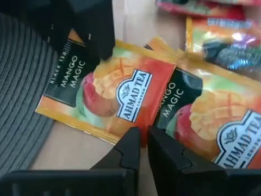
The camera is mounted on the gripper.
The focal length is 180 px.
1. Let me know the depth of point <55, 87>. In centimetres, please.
I'd say 11.9 centimetres.
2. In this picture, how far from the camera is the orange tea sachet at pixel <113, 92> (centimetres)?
Estimated at 11.1 centimetres.
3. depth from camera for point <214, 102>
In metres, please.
Roughly 0.100 metres from the viewpoint.
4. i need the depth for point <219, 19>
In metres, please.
Point <219, 19> sits about 0.145 metres away.
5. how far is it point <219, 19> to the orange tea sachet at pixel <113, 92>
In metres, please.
0.108 metres
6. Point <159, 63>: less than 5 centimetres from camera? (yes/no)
no
